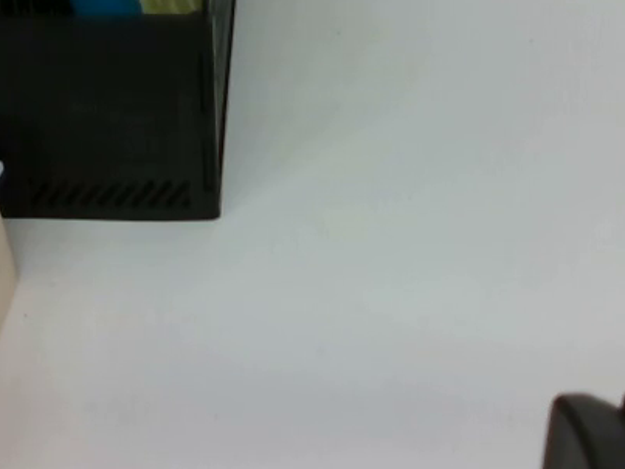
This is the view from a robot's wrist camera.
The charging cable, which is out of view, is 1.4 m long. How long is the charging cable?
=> The charging cable is 1.4 m long.
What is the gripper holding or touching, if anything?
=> The gripper doesn't appear to be holding or touching anything.
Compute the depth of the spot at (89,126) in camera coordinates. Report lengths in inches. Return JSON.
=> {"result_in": 13.4}
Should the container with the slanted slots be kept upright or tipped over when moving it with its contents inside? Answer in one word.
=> Upright
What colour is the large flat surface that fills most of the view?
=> White or pale grey
